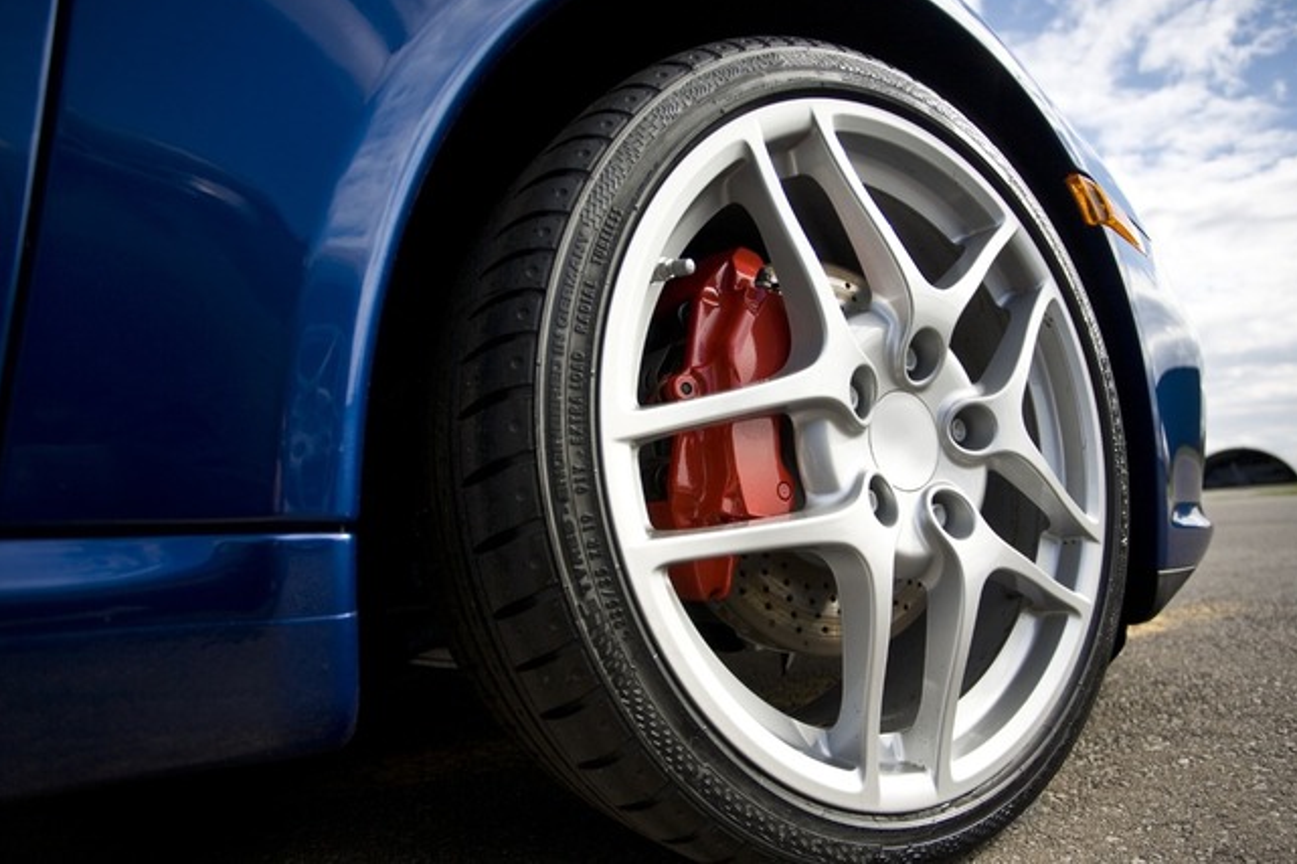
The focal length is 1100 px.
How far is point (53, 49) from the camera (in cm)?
54.2
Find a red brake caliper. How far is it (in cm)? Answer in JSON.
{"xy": [729, 448], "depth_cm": 75.4}
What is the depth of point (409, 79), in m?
0.627
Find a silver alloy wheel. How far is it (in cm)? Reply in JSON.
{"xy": [875, 462], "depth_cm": 77.8}
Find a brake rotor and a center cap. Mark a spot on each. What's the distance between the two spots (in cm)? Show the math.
Brake rotor: pixel (800, 581), depth: about 89.1 cm
Center cap: pixel (903, 442), depth: about 80.2 cm
Gap across the image: about 13.4 cm
Depth gap = 89.1 - 80.2 = 8.9 cm
Distance = sqrt(gap across the image^2 + depth gap^2) = sqrt(13.4^2 + 8.9^2) = 16.1 cm
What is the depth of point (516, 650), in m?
0.627
